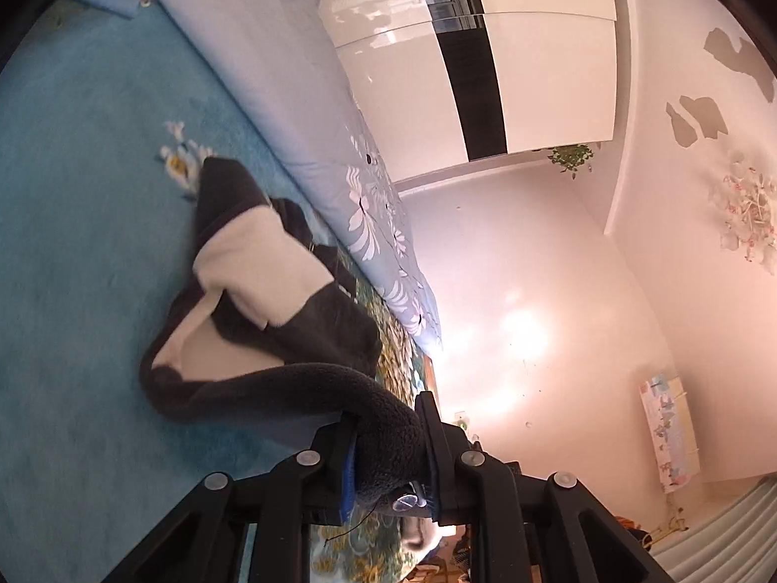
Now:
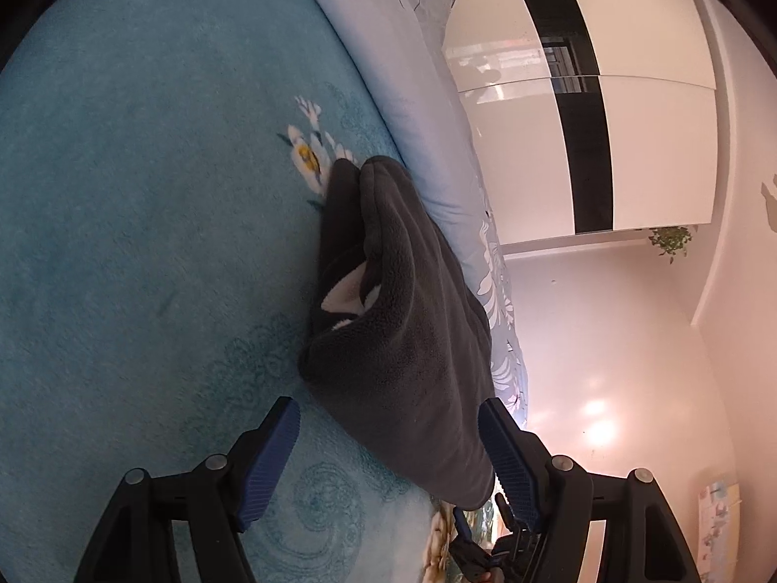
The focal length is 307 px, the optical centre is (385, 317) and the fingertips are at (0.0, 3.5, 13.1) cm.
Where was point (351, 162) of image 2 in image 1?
[212, 157]
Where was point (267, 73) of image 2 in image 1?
[140, 113]
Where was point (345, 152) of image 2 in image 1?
[207, 150]
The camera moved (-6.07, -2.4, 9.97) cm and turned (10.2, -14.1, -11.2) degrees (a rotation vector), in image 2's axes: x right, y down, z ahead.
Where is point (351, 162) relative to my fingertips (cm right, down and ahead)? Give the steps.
Match in image 1: (212, 157)
Lens distortion: too large to triangulate
Depth by eye ~ 22.6 cm
Right of the camera ~ -2.8 cm
Down from the camera ~ -12.7 cm
From the fingertips = (right, down, depth) - fingertips = (-2.8, -12.7, 22.6) - (0.0, 3.5, 13.1) = (-2.8, -16.2, 9.5) cm
Between the fingers? no
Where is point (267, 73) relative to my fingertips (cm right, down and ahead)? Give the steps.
Match in image 1: (140, 113)
Lens distortion: too large to triangulate
Depth by eye ~ 15.1 cm
Right of the camera ~ -8.3 cm
Down from the camera ~ -17.0 cm
From the fingertips = (right, down, depth) - fingertips = (-8.3, -17.0, 15.1) - (0.0, 3.5, 13.1) = (-8.3, -20.5, 2.0) cm
Between the fingers? no
